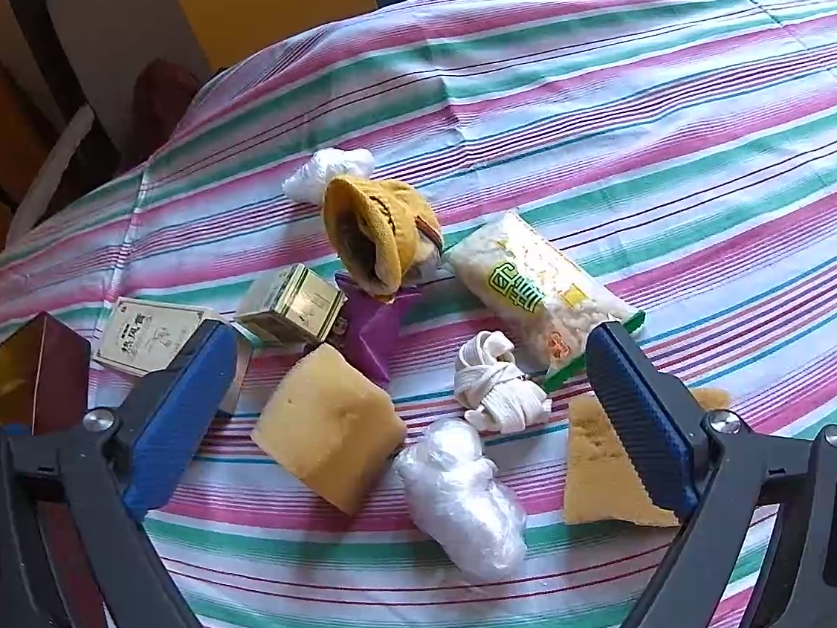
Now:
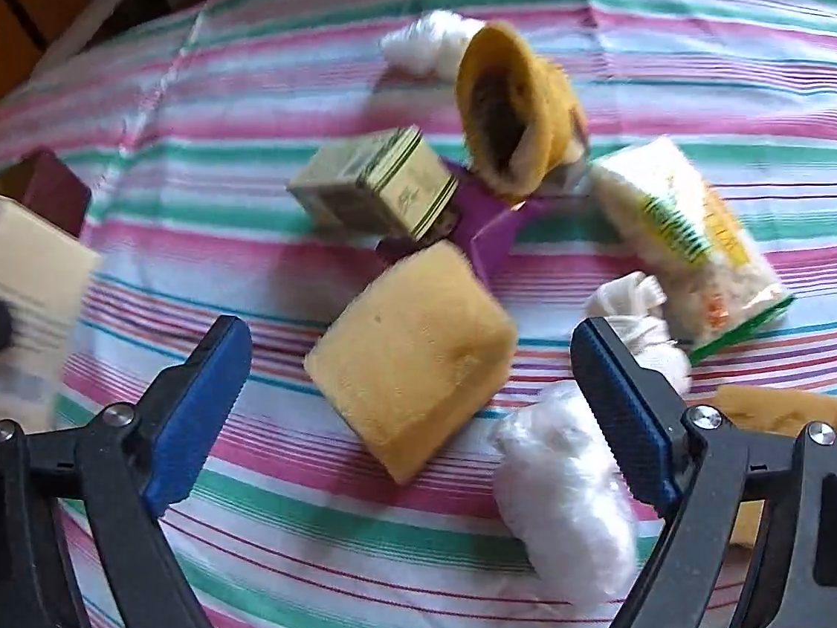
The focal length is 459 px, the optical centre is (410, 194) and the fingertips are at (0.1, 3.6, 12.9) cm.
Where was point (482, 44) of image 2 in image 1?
[334, 191]
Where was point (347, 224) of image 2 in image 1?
[280, 338]
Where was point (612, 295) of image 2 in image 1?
[466, 353]
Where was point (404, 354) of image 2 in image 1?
[309, 421]
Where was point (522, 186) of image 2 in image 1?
[387, 287]
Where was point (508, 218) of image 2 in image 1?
[384, 312]
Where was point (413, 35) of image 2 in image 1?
[305, 175]
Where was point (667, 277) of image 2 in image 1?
[521, 325]
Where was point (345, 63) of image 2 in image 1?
[263, 203]
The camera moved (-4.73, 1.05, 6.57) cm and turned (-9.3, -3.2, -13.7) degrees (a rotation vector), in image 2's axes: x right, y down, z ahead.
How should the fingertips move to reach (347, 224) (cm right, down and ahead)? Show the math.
Same point in image 1: (280, 338)
Lens distortion: too large to triangulate
Depth ≈ 19.5 cm
Right of the camera = (x - centre x) * depth / focal length = (347 - 410) * 19.5 / 459 = -2.7 cm
Down from the camera = (y - centre y) * depth / focal length = (224 - 194) * 19.5 / 459 = 1.3 cm
From the fingertips = (right, down, depth) - fingertips = (-2.7, 1.3, 19.5) - (0.1, 3.6, 12.9) = (-2.8, -2.3, 6.6) cm
If I closed now, would that point be between the fingertips? no
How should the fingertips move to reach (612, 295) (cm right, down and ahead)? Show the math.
Same point in image 1: (466, 353)
Lens distortion: too large to triangulate
Depth ≈ 14.8 cm
Right of the camera ≈ 7.2 cm
Down from the camera ≈ 3.6 cm
From the fingertips = (right, down, depth) - fingertips = (7.2, 3.6, 14.8) - (0.1, 3.6, 12.9) = (7.1, 0.0, 1.9) cm
If I closed now, would that point be between the fingertips? no
